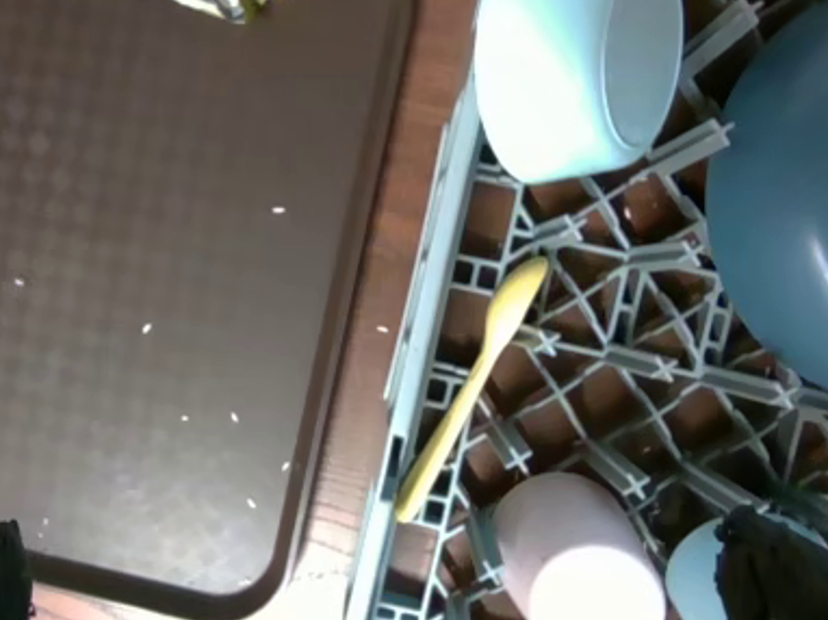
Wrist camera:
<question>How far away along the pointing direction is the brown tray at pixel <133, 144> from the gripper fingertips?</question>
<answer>Around 13.6 in to go.</answer>
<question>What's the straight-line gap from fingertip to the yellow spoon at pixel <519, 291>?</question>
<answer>The yellow spoon at pixel <519, 291> is 11.2 in away.</answer>
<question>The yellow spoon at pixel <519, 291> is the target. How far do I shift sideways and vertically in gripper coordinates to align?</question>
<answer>Aligning the claw with the yellow spoon at pixel <519, 291> in the gripper frame takes 3.2 in to the right and 2.6 in down.</answer>
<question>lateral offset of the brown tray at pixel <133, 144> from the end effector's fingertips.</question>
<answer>Should be 5.3 in to the left.</answer>
